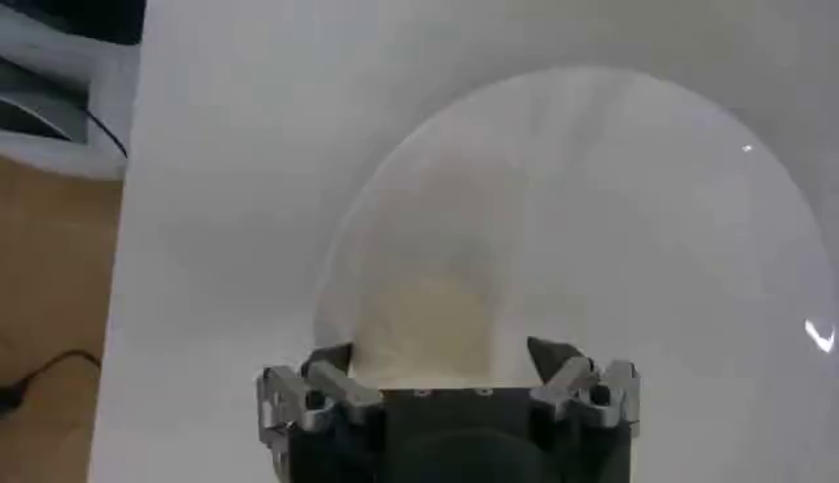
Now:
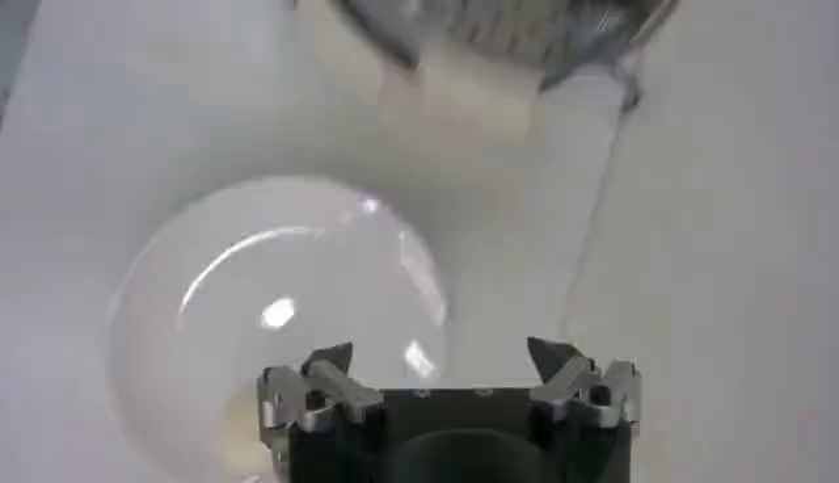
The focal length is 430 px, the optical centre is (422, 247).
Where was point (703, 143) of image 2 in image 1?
out of view
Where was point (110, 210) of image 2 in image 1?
[292, 168]
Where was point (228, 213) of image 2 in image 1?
[464, 143]
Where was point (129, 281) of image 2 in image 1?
[333, 275]
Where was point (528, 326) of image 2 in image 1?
out of view
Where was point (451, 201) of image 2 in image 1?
[810, 77]
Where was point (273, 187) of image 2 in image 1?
[529, 87]
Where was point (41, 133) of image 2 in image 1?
[191, 65]
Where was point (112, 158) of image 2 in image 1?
[284, 86]
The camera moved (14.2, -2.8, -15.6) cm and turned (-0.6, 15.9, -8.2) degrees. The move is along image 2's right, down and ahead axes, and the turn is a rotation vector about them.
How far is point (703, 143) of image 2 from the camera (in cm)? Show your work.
In image 1: out of view, so can't triangulate
Depth by eye ≈ 44.8 cm
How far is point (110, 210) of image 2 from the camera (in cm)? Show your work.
In image 1: (292, 168)
Lens distortion: small
Corrected for the turn = (292, 168) rotated by (0.6, -15.9, 8.2) degrees = (161, 123)
Parallax in y = 123 - 210 = -87 px
Pixels from centre = 123 - 247 = -124 px
Depth = (focal length * move down - pixels from centre * move ahead) / parallax = (430 * (-2.8) - (-124) * (-15.6)) / (-87) = (-1204 - 1934.4) / (-87) = -3138.4 / (-87) = 36.1 cm
